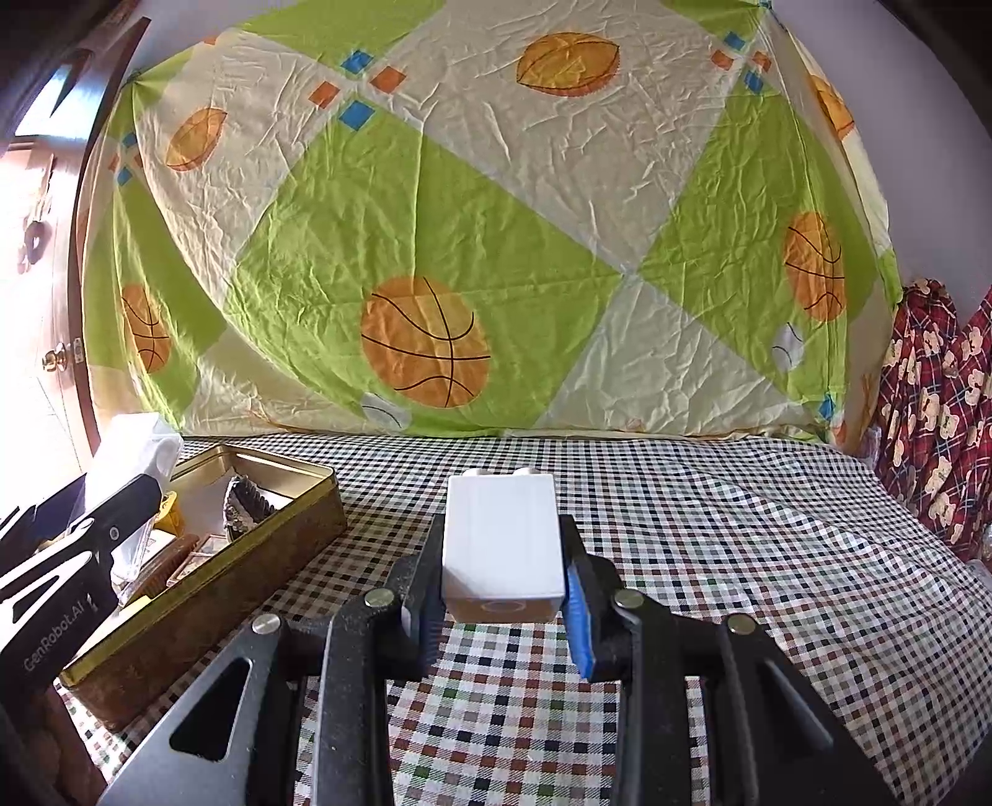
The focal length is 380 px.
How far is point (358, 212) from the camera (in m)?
0.38
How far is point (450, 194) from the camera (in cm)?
37.1
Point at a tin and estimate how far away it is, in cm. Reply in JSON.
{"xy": [204, 596], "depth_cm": 16.1}
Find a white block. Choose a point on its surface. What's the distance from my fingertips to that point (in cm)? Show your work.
Where the fingertips would meet: pixel (503, 532), depth ~ 12.9 cm
White block: pixel (500, 543), depth ~ 9.7 cm
Ahead = object depth - fingertip depth = 9.7 - 12.9 = -3.2 cm
Right of the fingertips ~ -0.1 cm
Down from the fingertips ~ -0.6 cm
Total distance = sqrt(ahead**2 + right**2 + down**2) = sqrt((-3.2)**2 + (-0.1)**2 + (-0.6)**2) = 3.3 cm
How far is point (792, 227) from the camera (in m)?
0.35
